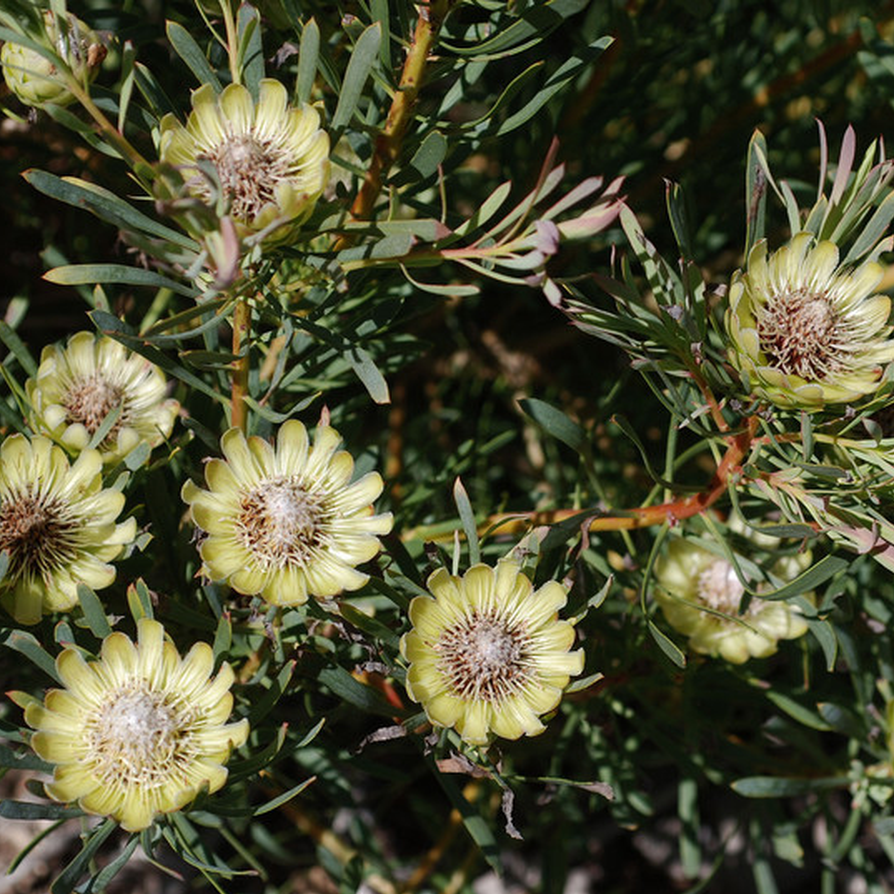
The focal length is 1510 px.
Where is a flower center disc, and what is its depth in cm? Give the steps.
Position in the image: (137, 736)
Endpoints: (102, 701), (173, 773)
Apparent size = √((173 − 102)² + (773 − 701)²) = 101 px
Real size ≈ 2.2 cm
Depth = focal length × real size / apparent size = 1510 × 2.2 / 101 = 32.9 cm
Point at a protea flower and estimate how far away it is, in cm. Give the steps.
Position in the image: (137, 726)
Endpoints: (42, 758), (232, 696)
Apparent size = √((232 − 42)² + (758 − 696)²) = 200 px
Real size ≈ 4.4 cm
Depth = focal length × real size / apparent size = 1510 × 4.4 / 200 = 33.2 cm
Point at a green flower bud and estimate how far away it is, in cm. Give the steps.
Position in the image: (44, 70)
Endpoints: (9, 87), (97, 35)
Apparent size = √((97 − 9)² + (87 − 35)²) = 102 px
Real size ≈ 2.2 cm
Depth = focal length × real size / apparent size = 1510 × 2.2 / 102 = 32.6 cm
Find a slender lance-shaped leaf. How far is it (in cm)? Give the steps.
Position in the image: (357, 75)
Endpoints: (337, 129), (377, 22)
Apparent size = √((377 − 337)² + (129 − 22)²) = 114 px
Real size ≈ 2.4 cm
Depth = focal length × real size / apparent size = 1510 × 2.4 / 114 = 31.8 cm
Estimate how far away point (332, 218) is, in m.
0.334
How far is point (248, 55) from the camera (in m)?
0.336
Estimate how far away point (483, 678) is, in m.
0.342
